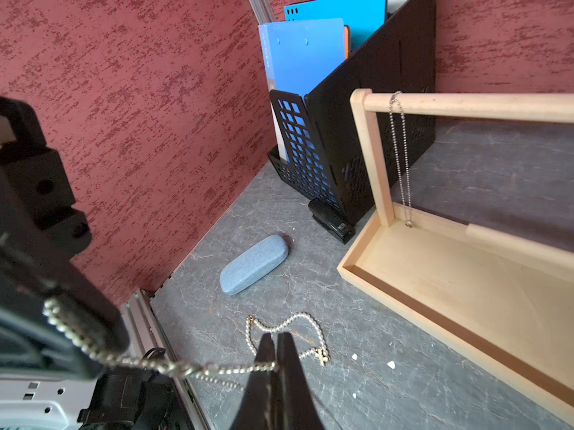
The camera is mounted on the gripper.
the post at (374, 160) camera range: 33.8 cm.
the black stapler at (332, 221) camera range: 46.3 cm.
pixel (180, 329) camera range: 51.3 cm.
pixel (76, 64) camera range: 43.3 cm.
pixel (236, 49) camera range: 63.0 cm.
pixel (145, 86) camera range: 51.6 cm.
